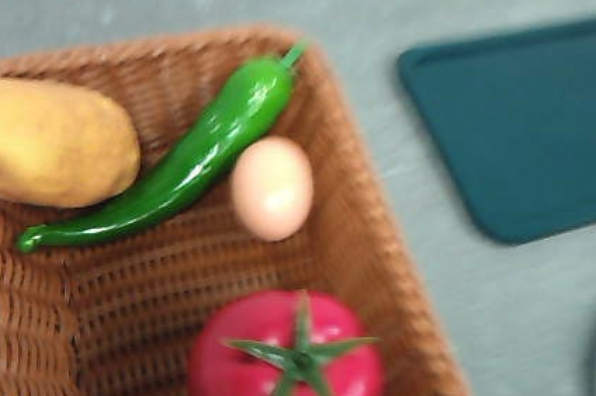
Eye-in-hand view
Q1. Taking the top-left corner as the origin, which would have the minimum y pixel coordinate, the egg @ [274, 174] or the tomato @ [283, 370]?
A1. the egg

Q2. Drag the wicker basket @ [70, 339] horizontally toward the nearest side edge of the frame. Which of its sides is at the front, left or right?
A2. left

